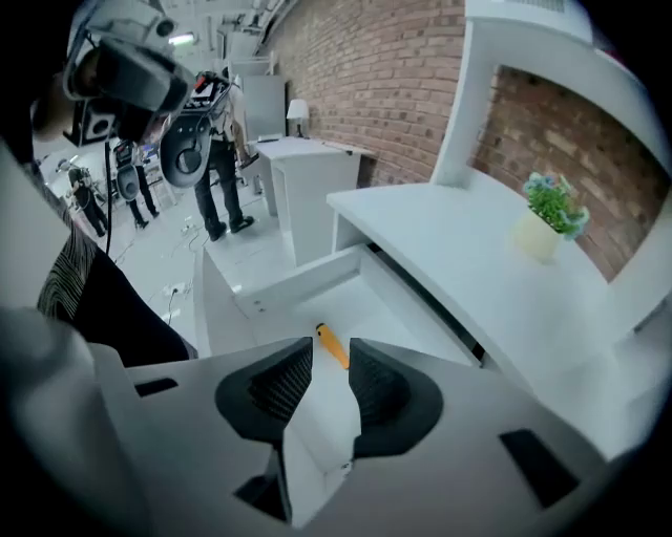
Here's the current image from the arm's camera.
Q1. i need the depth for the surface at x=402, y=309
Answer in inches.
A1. 12.1in from the camera.

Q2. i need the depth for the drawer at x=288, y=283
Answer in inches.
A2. 12.1in from the camera.

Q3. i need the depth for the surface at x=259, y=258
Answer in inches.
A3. 48.7in from the camera.

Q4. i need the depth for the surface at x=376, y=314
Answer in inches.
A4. 13.4in from the camera.

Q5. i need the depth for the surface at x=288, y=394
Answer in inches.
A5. 2.8in from the camera.

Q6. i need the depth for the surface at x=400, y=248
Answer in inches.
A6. 7.3in from the camera.

